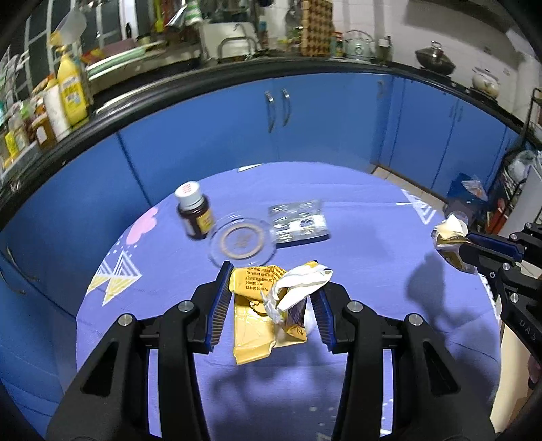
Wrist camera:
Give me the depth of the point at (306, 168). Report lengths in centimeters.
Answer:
around 38.2 centimeters
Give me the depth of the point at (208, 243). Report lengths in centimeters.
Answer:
around 26.7 centimeters
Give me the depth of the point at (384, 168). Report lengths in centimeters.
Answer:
around 142.5 centimeters
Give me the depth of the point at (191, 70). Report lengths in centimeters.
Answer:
around 70.4 centimeters
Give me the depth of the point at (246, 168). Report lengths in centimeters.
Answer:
around 39.2 centimeters
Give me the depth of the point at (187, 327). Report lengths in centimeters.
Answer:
around 6.5 centimeters
